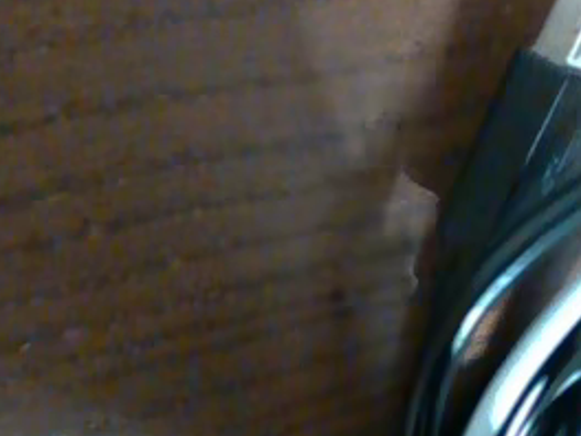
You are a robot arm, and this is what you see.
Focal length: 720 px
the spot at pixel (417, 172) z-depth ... 8.1 centimeters
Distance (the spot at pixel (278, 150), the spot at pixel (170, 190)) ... 1.1 centimeters
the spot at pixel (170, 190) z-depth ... 7.3 centimeters
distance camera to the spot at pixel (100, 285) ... 7.4 centimeters
